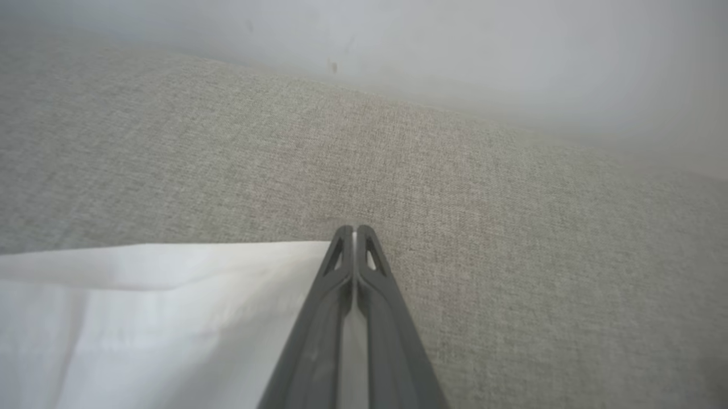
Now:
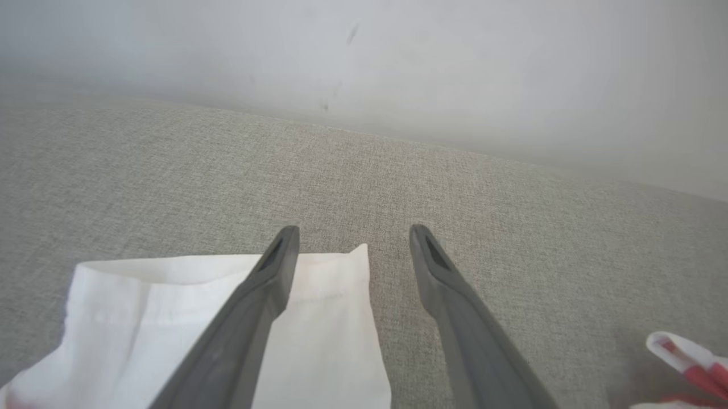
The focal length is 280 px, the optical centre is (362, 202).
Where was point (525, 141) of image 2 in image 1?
[565, 118]
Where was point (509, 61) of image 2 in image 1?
[565, 16]
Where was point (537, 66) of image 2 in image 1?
[597, 25]
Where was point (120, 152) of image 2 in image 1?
[73, 105]
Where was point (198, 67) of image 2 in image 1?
[185, 12]
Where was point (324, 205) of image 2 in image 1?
[336, 185]
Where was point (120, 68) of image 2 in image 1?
[96, 13]
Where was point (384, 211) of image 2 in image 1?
[415, 196]
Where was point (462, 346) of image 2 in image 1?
on the gripper
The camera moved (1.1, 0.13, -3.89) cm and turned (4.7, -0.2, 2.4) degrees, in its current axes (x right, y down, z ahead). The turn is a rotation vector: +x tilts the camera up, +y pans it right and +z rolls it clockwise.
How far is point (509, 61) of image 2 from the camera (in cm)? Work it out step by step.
Same point in image 1: (565, 16)
Lens distortion: too large to triangulate
Depth: about 23.6 cm
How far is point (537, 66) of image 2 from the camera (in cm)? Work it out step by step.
Same point in image 1: (597, 25)
Lens distortion: too large to triangulate
Depth: about 23.4 cm
